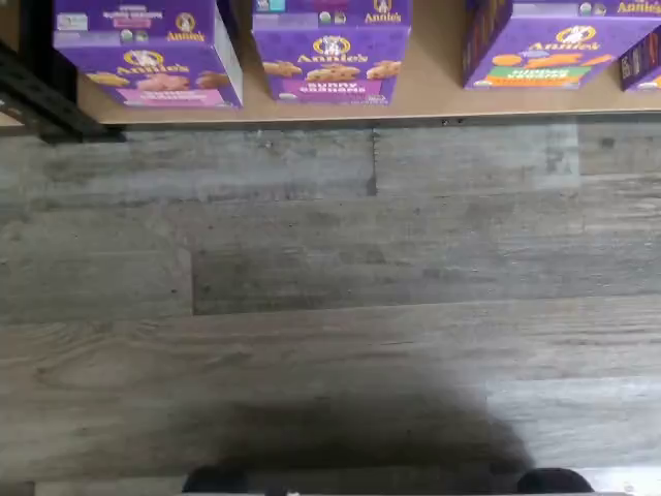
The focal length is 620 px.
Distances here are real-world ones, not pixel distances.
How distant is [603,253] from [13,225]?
2.471ft

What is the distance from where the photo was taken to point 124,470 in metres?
0.78

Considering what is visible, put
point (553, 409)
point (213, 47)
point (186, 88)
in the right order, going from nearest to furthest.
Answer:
point (213, 47) < point (186, 88) < point (553, 409)

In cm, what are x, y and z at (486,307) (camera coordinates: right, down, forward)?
(18.7, 6.1, 79.1)

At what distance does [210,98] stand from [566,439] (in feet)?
1.94

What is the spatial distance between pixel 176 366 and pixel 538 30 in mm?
560

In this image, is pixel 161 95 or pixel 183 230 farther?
pixel 183 230

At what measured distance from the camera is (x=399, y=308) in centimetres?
79.1

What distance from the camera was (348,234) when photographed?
2.621 feet

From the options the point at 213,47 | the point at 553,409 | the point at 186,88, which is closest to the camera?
the point at 213,47

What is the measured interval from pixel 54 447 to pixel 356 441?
0.38 metres

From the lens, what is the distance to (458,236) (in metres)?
0.80

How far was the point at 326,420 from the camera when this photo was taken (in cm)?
78.0

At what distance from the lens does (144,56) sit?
1.849 ft

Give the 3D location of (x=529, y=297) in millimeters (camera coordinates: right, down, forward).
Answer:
(241, 48, 792)

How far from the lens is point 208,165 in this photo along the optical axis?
80.8cm

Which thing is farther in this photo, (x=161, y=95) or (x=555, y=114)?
(x=555, y=114)

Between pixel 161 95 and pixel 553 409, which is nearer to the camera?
pixel 161 95

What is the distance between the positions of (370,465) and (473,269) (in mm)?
278

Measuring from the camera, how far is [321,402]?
782 mm

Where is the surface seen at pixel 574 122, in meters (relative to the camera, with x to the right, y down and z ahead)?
(0.305, -0.177, 0.811)

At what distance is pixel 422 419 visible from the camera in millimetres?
780

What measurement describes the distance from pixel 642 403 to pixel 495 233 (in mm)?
279
